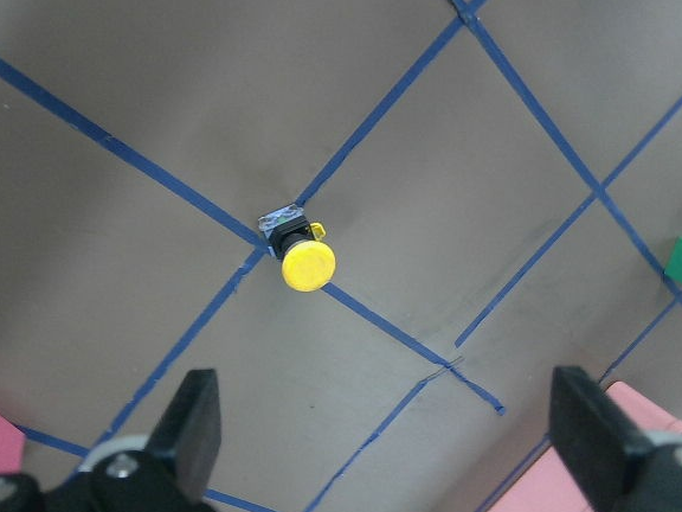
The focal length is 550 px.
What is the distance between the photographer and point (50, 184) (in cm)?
37.3

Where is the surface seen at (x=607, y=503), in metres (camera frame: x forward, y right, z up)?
(0.112, 0.054, -0.050)

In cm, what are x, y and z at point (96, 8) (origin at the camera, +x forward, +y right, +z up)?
(33.6, -15.0, 15.1)

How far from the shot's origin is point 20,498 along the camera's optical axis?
0.092 metres

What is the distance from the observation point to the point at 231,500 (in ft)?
1.852

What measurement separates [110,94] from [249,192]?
117 millimetres

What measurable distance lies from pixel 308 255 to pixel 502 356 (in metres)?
0.327

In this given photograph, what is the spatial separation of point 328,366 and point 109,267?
0.724ft

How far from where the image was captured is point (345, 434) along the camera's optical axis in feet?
1.899

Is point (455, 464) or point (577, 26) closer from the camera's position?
point (577, 26)

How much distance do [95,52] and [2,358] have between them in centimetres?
23.8

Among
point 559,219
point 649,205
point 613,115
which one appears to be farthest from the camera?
point 649,205

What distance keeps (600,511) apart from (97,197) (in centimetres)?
36.5

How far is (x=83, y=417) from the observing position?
1.519ft

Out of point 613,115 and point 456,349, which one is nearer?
point 613,115

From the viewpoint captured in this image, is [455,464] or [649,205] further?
[455,464]

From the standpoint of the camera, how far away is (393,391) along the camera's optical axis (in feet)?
1.887

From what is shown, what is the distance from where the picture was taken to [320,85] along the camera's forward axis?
0.405 m

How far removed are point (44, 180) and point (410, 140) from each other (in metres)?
0.271

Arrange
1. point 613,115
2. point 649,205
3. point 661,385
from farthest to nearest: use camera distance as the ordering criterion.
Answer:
point 661,385 → point 649,205 → point 613,115

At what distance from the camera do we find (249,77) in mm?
385

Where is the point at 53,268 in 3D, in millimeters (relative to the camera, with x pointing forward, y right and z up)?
(400, -207, -9)

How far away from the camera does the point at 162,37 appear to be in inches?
13.99
